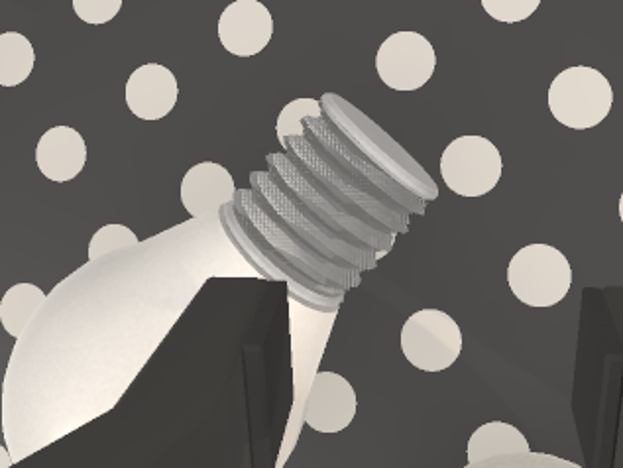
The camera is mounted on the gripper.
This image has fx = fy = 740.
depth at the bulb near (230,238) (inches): 5
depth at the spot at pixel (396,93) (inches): 6
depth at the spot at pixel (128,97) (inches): 6
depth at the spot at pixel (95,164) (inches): 6
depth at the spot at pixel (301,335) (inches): 5
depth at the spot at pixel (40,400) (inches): 5
